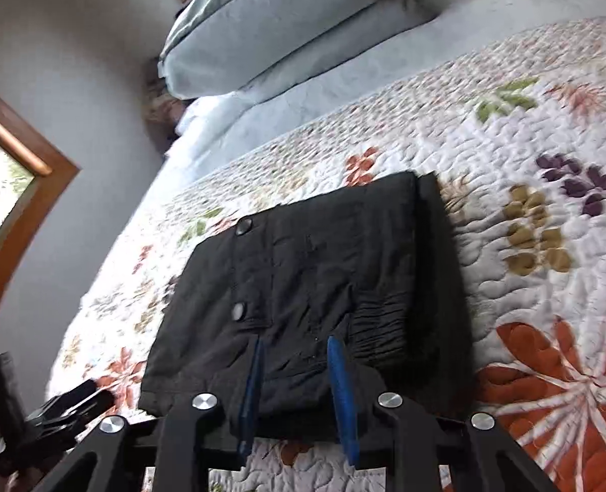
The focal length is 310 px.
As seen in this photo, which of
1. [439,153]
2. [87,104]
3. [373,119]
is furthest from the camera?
[87,104]

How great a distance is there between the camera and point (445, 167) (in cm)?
30.4

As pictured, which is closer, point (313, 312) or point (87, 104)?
point (313, 312)

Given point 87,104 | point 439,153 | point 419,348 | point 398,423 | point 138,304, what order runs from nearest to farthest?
point 398,423 → point 419,348 → point 439,153 → point 138,304 → point 87,104

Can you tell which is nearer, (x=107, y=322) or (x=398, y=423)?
(x=398, y=423)

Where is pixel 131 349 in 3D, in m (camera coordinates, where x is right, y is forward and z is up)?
(-0.315, 0.483, -0.188)

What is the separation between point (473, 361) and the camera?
17.9 cm

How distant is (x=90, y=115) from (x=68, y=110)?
0.153 meters

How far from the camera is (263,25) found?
655 mm

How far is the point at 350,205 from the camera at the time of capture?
0.226 m

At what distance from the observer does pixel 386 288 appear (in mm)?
181

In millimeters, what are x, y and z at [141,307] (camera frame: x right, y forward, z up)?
(-330, 566, -122)

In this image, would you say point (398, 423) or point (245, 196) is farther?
point (245, 196)

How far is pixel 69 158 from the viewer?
1330mm

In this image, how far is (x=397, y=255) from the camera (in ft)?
0.614

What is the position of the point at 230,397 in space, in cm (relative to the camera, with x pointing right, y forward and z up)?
(-2.1, 8.0, -4.4)

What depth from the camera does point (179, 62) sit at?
0.757m

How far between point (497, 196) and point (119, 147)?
198.5cm

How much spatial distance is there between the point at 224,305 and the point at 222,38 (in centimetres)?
77.0

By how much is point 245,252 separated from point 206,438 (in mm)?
223

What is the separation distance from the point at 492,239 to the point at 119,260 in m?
0.940

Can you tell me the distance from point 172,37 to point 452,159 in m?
0.927

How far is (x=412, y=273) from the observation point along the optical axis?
0.583ft
